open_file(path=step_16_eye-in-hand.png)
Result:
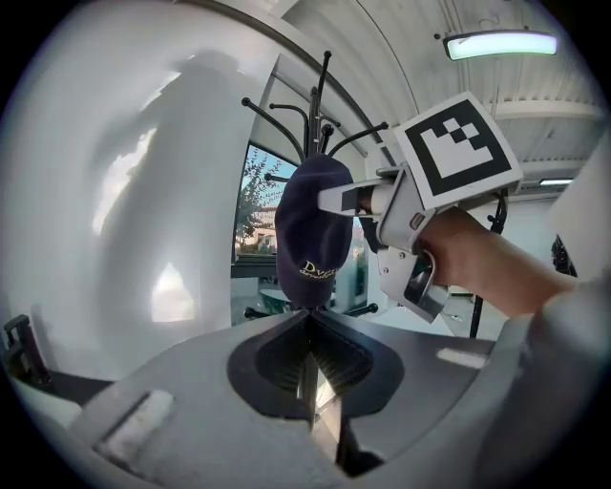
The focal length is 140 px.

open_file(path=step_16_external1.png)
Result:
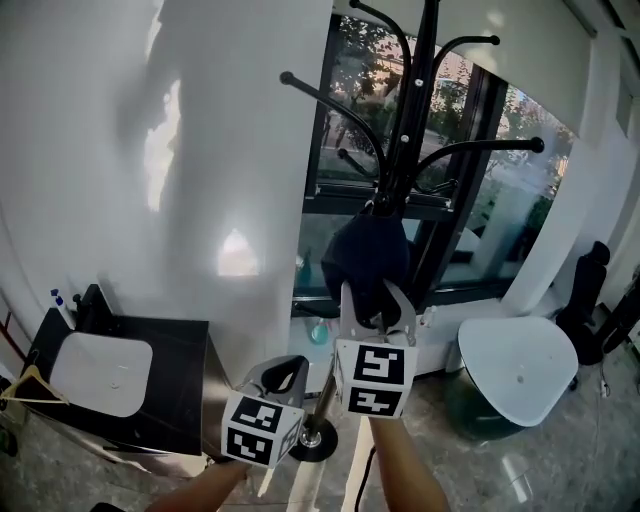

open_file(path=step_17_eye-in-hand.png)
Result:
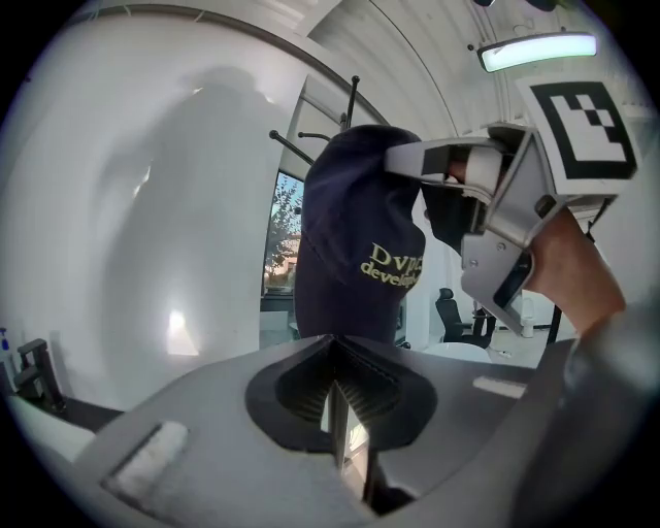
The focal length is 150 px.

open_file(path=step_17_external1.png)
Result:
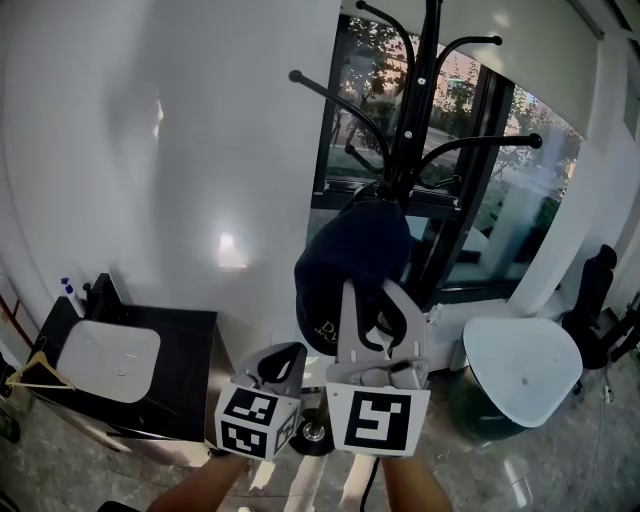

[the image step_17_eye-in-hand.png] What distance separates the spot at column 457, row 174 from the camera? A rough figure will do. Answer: approximately 81 millimeters
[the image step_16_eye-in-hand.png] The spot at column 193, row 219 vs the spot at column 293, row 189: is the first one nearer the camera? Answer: nope
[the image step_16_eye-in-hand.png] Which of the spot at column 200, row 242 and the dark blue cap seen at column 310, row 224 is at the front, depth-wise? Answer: the dark blue cap seen at column 310, row 224
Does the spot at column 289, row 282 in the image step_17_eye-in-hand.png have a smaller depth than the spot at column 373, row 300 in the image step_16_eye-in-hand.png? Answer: yep
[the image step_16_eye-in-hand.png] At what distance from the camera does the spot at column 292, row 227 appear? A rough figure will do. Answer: approximately 201 millimeters
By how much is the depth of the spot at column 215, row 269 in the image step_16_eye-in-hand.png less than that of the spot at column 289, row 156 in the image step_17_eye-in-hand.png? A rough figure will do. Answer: 378 millimeters
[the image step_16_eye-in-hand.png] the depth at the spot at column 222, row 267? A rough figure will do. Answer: approximately 387 millimeters
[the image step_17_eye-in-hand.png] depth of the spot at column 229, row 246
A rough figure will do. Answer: approximately 389 millimeters
